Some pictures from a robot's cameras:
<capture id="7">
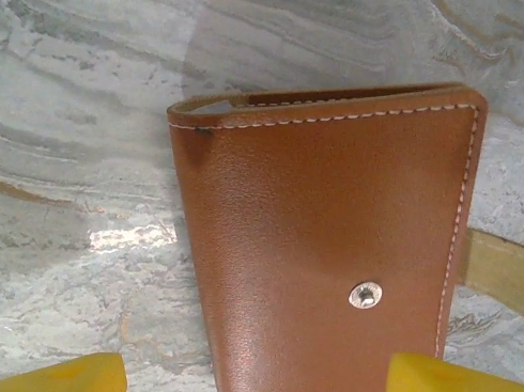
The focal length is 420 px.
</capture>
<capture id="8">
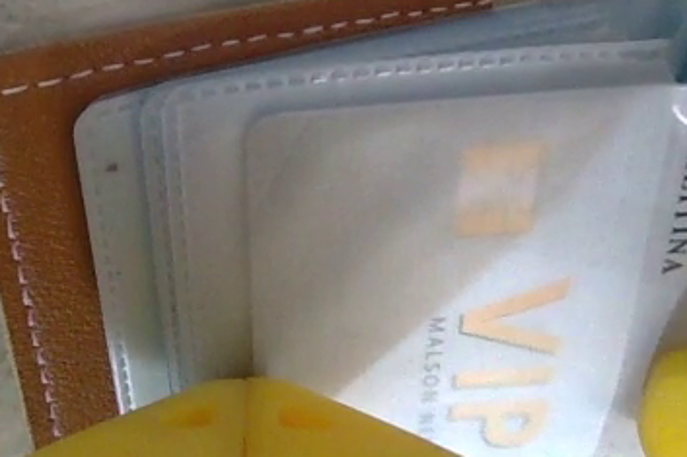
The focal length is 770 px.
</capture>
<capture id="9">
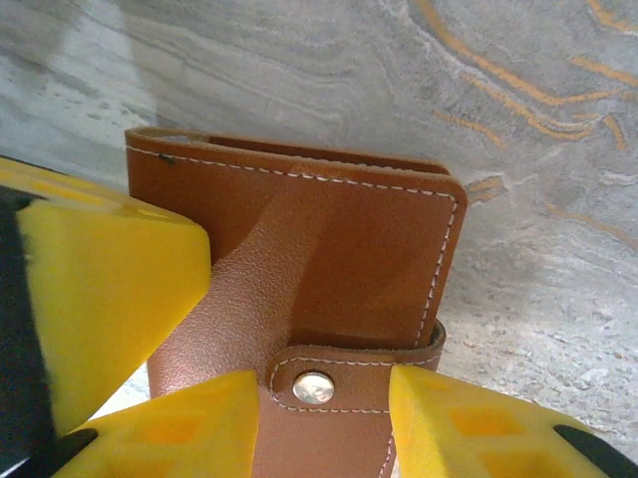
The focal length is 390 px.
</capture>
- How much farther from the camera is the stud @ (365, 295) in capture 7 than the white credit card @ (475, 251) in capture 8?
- 0.030 m
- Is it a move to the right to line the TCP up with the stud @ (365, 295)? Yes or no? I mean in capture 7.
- yes
